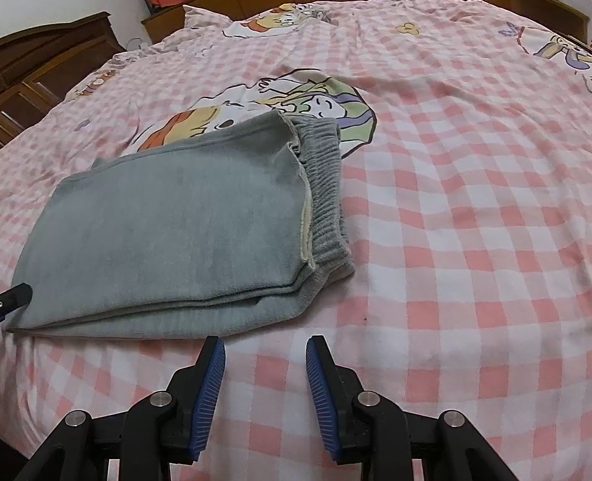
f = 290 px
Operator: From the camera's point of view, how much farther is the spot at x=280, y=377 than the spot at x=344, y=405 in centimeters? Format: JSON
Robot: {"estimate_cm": 4.9}
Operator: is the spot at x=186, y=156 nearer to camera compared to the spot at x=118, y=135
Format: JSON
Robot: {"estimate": true}
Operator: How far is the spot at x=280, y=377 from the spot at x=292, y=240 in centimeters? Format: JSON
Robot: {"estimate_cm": 6.8}
